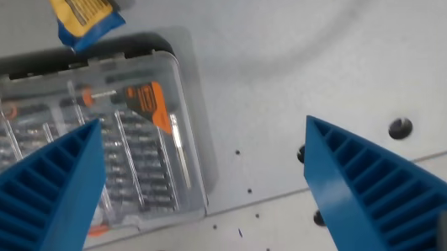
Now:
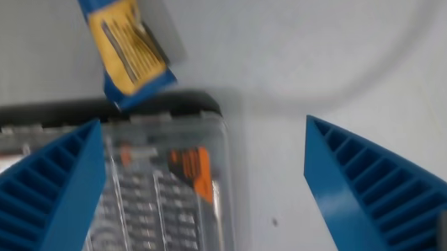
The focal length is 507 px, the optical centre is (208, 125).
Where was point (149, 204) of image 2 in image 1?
[115, 141]
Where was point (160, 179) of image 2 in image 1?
[122, 117]
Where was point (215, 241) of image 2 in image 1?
[180, 171]
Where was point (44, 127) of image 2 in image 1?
[11, 78]
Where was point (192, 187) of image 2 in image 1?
[151, 121]
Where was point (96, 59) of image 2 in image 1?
[51, 11]
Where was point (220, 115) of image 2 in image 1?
[171, 53]
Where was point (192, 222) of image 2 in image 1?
[156, 155]
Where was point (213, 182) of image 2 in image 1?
[170, 114]
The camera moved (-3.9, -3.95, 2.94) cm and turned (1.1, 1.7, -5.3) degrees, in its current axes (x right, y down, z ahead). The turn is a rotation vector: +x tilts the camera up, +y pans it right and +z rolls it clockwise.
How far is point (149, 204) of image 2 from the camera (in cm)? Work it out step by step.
Same point in image 1: (115, 141)
Lens distortion: small
Corrected for the turn = (115, 141) rotated by (-1.1, -1.7, 5.3) degrees = (98, 141)
Parallax in y = 141 - 204 = -63 px
Pixels from centre = 141 - 125 = 16 px
Depth = (focal length · move down - pixels from centre · move ahead) / parallax = (507 · (-3.95) - 16 · 2.94) / (-63) = (-2002.65 - 47.04) / (-63) = -2049.69 / (-63) = 32.5 cm
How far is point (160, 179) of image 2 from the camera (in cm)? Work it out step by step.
Same point in image 1: (122, 117)
Lens distortion: small
Corrected for the turn = (122, 117) rotated by (-1.1, -1.7, 5.3) degrees = (107, 118)
Parallax in y = 118 - 179 = -61 px
Pixels from centre = 118 - 125 = -7 px
Depth = (focal length · move down - pixels from centre · move ahead) / parallax = (507 · (-3.95) - (-7) · 2.94) / (-61) = (-2002.65 - (-20.58)) / (-61) = -1982.07 / (-61) = 32.5 cm
